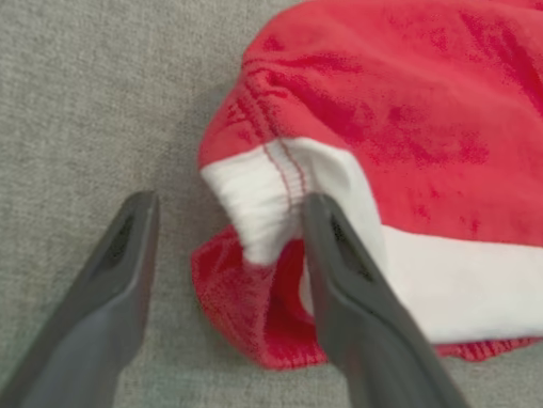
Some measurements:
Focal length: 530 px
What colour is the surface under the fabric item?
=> Grey
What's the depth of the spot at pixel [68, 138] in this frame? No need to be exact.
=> ~12 centimeters
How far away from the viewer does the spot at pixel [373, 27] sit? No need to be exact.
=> ~15 centimeters
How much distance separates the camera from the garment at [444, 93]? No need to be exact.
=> ~14 centimeters
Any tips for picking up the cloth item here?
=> Pinch a raised fold firmly and lift slowly so the soft fabric doesn't slip out.
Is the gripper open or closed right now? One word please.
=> Open
